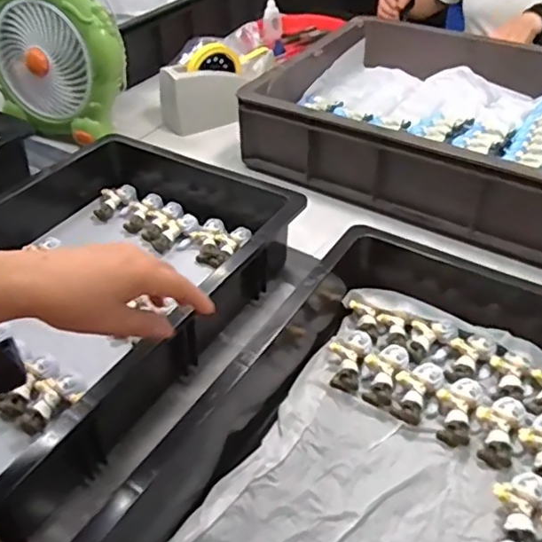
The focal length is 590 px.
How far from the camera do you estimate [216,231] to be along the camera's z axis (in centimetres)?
70.5

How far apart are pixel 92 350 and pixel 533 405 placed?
41.2cm

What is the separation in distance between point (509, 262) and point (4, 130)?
74.2cm

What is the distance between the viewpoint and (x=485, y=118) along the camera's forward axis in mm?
842

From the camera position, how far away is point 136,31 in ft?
3.614

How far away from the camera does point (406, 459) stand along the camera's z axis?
0.497 metres

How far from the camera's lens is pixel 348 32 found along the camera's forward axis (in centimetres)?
96.4

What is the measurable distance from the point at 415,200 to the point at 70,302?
507mm

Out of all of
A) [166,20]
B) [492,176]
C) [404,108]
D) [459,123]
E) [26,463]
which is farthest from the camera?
[166,20]

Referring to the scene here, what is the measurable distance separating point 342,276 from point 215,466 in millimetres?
234

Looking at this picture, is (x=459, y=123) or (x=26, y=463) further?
(x=459, y=123)

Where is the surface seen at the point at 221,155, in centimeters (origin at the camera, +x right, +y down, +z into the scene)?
(-7.9, -18.2, 92.4)

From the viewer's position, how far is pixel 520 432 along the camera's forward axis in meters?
0.497

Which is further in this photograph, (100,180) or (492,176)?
(100,180)

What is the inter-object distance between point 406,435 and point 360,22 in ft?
2.427

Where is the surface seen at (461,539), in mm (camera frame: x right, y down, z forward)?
(138, 194, 450)

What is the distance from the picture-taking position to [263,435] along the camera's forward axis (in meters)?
0.511

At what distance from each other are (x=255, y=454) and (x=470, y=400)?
188 millimetres

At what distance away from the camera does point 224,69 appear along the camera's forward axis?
0.953 meters

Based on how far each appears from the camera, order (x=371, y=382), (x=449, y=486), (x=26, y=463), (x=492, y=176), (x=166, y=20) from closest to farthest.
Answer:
(x=26, y=463), (x=449, y=486), (x=371, y=382), (x=492, y=176), (x=166, y=20)

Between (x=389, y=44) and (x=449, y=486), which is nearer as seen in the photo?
(x=449, y=486)

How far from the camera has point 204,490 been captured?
47.4cm

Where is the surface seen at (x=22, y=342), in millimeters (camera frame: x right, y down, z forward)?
(-241, 69, 575)
